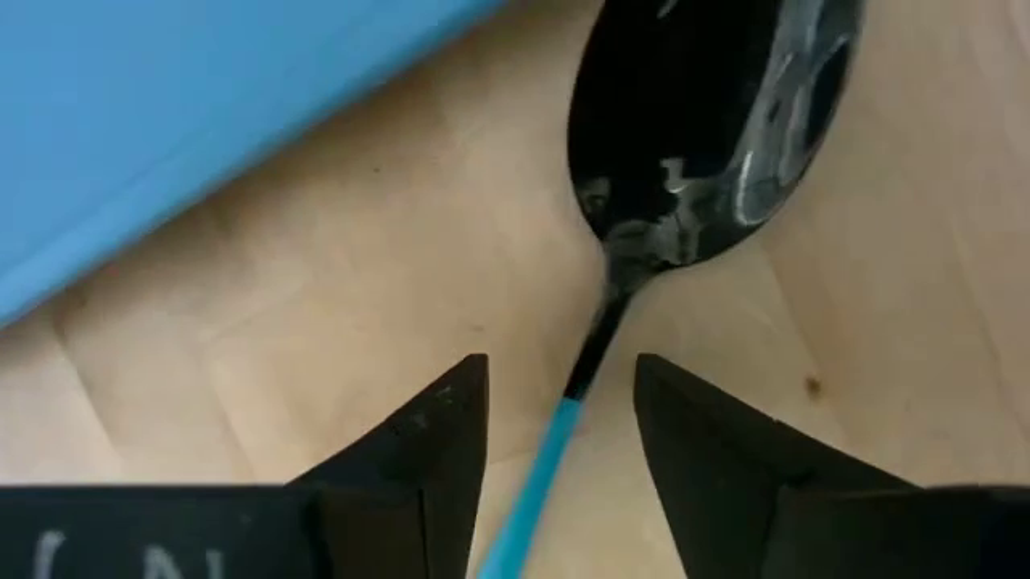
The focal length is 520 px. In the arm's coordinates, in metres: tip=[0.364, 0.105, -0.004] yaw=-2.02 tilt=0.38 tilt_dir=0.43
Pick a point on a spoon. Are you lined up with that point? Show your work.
Spoon: pixel (708, 113)
Spot straight below the gripper: (574, 376)
Error right in the image ≈ 0.026 m
Error up in the image ≈ 0.052 m
Image right, in the arm's axes = (cos(yaw), sin(yaw)) = (cos(-2.02), sin(-2.02)) = (-0.434, -0.901)
Image up, in the arm's axes = (-sin(yaw), cos(yaw)) = (0.901, -0.434)
Move = error right * image right + error up * image up = 0.026 * (-0.434, -0.901) + 0.052 * (0.901, -0.434) = (0.036, -0.046) m
Goal = tip + move = (0.364, 0.105) + (0.036, -0.046) = (0.400, 0.059) m
Length of the move = sqrt(0.036^2 + (-0.046)^2) = 0.058 m
Lined up (within 0.02 m)? 0.058 >= 0.02, so no
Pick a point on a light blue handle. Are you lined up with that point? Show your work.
Light blue handle: pixel (544, 459)
Spot straight below the gripper: (574, 376)
Error right in the image ≈ -0.008 m
Error up in the image ≈ -0.020 m
Image right, in the arm's axes = (cos(yaw), sin(yaw)) = (cos(-2.02), sin(-2.02)) = (-0.434, -0.901)
Image up, in the arm's axes = (-sin(yaw), cos(yaw)) = (0.901, -0.434)
Move = error right * image right + error up * image up = -0.008 * (-0.434, -0.901) + (-0.020) * (0.901, -0.434) = (-0.015, 0.016) m
Goal = tip + move = (0.364, 0.105) + (-0.015, 0.016) = (0.349, 0.121) m
Length of the move = sqrt((-0.015)^2 + 0.016^2) = 0.022 m
Lined up (within 0.02 m)? 0.022 >= 0.02, so no
